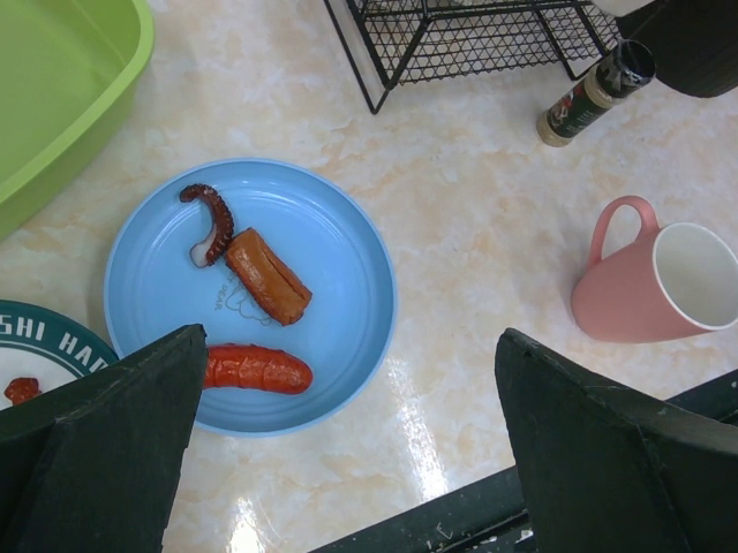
Does the blue plate located at (166, 294) come after or before the image centre in a left-to-right scan?
=> Before
If this photo were printed and then turned round through a half circle, which side would the blue plate located at (166, 294) be on, left or right?
=> Right
If the photo were rotated 360 degrees, which side would the pink mug end up on, left or right?
=> Right
If the pink mug were moved to the opposite side of the gripper, would it then be to the left of the gripper from the camera's view?
=> Yes
